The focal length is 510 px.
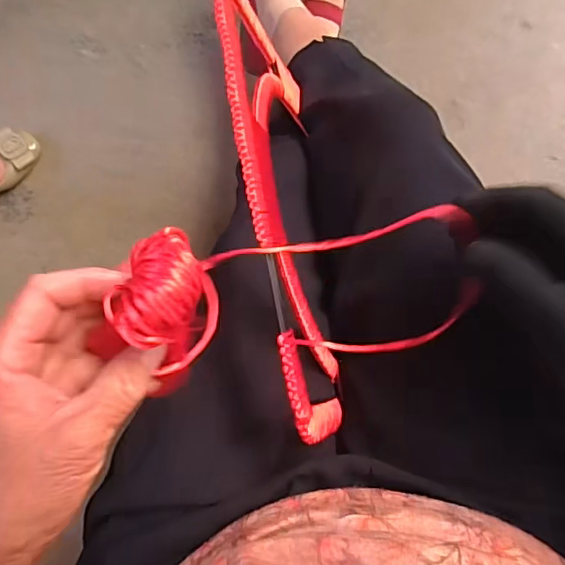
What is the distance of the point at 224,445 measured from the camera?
32.8cm

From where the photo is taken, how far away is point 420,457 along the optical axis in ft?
1.23

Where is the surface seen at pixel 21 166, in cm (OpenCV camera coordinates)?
(-44.7, -19.5, 85.8)

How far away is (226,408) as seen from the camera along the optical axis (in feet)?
1.11

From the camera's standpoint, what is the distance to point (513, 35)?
0.84m

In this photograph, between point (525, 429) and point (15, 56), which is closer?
point (525, 429)

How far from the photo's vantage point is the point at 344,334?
0.40 metres

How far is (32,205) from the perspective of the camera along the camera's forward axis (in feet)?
2.90

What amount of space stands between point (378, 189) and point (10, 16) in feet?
2.94

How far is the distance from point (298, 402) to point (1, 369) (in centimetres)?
14.7

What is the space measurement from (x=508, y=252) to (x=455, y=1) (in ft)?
2.44

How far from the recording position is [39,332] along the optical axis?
22.8cm

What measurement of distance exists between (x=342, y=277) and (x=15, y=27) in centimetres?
87.4

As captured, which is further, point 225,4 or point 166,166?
point 166,166

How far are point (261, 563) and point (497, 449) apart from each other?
15.2 cm

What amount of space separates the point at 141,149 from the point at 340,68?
1.566 ft

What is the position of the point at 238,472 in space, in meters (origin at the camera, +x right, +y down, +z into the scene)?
(-0.028, 0.120, 0.315)

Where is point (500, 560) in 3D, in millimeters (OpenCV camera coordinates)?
(105, 135, 246)

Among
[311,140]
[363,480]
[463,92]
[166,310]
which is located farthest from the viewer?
[463,92]

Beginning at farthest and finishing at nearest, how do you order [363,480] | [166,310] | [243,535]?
[363,480], [243,535], [166,310]

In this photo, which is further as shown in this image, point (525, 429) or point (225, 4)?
point (225, 4)

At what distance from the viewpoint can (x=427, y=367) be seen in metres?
0.39

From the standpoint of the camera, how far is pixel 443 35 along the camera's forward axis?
0.83 metres
